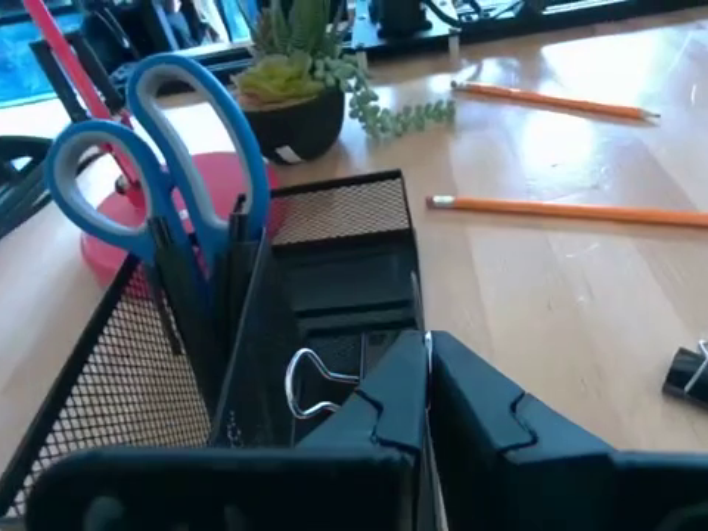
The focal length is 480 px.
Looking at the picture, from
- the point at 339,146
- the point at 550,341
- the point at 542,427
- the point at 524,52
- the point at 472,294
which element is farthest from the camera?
the point at 524,52

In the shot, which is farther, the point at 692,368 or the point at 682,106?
the point at 682,106

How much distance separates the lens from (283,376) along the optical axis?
18.9 cm

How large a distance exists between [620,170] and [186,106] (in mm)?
457

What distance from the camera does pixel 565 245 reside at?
27.8cm

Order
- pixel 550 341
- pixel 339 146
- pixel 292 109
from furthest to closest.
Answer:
1. pixel 339 146
2. pixel 292 109
3. pixel 550 341

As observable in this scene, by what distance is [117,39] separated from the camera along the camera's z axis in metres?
1.977

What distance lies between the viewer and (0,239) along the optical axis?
411 mm

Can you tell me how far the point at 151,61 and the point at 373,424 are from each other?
0.159 metres

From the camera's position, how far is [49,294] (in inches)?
13.50

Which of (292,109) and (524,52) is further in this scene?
(524,52)

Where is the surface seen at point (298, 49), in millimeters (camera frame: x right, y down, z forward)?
(-43, -169, 378)

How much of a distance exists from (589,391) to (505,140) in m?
0.230

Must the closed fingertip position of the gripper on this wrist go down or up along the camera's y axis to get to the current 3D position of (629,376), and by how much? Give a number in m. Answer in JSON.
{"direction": "down", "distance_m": 0.031}

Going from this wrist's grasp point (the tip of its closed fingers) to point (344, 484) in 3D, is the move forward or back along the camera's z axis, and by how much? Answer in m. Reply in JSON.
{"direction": "back", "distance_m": 0.073}

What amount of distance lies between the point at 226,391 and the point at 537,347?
162 millimetres

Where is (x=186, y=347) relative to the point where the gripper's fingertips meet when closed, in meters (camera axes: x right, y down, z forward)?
(-0.068, 0.005, 0.043)

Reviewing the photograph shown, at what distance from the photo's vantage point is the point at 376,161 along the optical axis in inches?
15.31

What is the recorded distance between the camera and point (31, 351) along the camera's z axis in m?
0.302

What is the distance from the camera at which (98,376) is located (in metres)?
0.158

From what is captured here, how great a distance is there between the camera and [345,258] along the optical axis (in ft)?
1.004

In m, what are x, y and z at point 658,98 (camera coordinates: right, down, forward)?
(0.253, -0.139, 0.381)

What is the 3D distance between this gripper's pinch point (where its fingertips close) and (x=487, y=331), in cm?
14.7

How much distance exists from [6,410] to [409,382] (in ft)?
0.933

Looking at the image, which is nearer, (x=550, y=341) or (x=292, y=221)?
(x=550, y=341)

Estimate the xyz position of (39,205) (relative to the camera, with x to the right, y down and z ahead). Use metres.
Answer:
(-0.280, -0.053, 0.441)

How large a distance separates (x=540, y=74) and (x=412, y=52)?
0.157 meters
